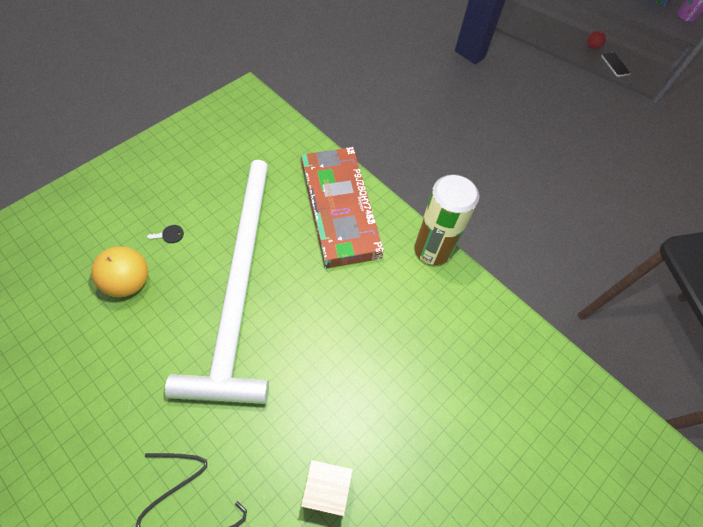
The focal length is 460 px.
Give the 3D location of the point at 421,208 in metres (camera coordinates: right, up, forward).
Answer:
(0.260, 0.204, 1.720)

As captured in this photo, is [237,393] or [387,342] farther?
[387,342]

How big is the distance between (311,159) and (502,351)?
37.2 cm

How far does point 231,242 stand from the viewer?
24.79 inches

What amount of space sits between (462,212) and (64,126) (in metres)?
1.876

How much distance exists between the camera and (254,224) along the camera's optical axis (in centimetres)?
62.1

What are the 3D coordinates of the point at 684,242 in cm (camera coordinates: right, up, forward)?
(82.8, 5.1, 114.8)

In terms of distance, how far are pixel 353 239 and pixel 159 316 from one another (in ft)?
0.865

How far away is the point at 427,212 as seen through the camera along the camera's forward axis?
553 millimetres

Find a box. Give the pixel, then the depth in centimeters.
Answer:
(341, 208), 63.6 centimeters

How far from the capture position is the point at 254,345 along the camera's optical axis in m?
0.564

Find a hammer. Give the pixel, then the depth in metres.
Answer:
(231, 315), 0.553 metres

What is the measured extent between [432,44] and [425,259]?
6.165 ft

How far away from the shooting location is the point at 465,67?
210.4 centimetres

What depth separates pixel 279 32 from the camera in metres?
2.151

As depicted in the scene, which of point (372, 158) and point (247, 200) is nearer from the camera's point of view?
point (247, 200)

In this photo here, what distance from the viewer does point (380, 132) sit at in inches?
74.41

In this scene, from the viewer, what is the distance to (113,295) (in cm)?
55.7

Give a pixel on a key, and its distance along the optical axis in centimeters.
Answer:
(170,234), 62.8 centimeters

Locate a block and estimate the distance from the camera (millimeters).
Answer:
[327, 487], 456 millimeters

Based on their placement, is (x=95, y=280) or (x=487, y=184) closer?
(x=95, y=280)
